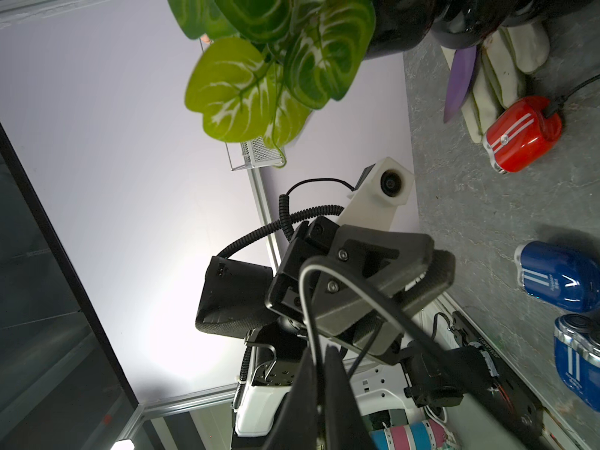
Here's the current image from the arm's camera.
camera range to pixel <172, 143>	63.7 centimetres
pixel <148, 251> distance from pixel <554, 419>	85.6 centimetres
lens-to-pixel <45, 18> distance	57.4 centimetres
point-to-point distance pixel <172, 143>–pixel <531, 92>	67.8 centimetres
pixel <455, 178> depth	40.1 centimetres
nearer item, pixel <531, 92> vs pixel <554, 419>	pixel <531, 92>
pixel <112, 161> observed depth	65.7 centimetres
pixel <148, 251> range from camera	72.1 centimetres
